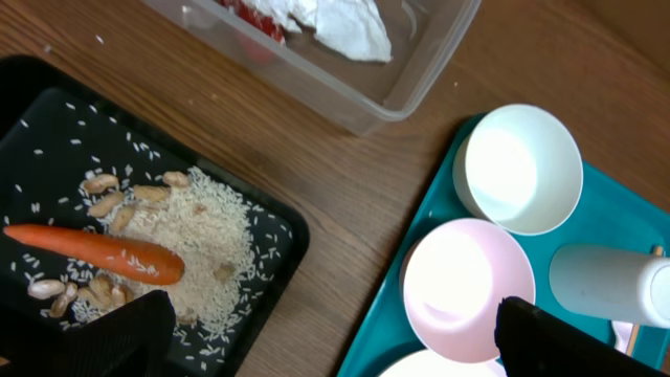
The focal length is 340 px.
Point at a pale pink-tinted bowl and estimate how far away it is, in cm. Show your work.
Location: (452, 326)
Edges: (426, 345), (503, 230)
Span in pixels = √((503 - 426)² + (345 - 230)²) = 138 px
True span ≈ 12.1 cm
Depth = focal length · true span / span in pixels = 340 · 12.1 / 138 = 29.8 cm
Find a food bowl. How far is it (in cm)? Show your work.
Location: (517, 162)
Edges: (464, 142), (580, 195)
Span in pixels = √((580 - 464)² + (195 - 142)²) = 128 px
True span ≈ 12.3 cm
Depth = focal length · true span / span in pixels = 340 · 12.3 / 128 = 32.7 cm
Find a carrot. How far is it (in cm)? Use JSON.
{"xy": [133, 258], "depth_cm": 26.3}
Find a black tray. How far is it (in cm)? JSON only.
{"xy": [40, 89], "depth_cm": 28.5}
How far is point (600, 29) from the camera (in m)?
0.404
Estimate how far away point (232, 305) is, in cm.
29.1
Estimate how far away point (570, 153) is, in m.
0.322
